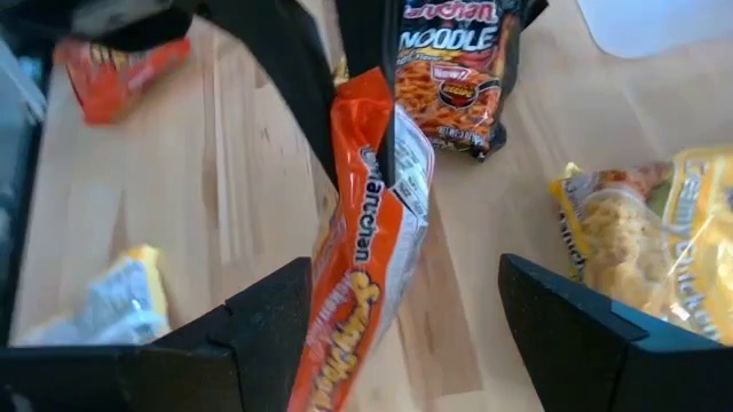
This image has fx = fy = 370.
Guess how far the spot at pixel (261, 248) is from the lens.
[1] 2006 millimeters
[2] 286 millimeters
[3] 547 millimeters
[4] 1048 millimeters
[2]

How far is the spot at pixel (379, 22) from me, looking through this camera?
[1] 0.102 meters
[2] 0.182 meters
[1]

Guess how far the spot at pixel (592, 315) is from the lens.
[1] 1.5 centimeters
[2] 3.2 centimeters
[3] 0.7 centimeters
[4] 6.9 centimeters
[4]

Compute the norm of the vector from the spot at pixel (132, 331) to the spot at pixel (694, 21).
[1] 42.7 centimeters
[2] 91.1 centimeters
[1]

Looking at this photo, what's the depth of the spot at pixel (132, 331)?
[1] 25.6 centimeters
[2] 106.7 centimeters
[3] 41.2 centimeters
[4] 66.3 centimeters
[1]

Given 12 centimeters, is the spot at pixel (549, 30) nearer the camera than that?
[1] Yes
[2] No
[2]

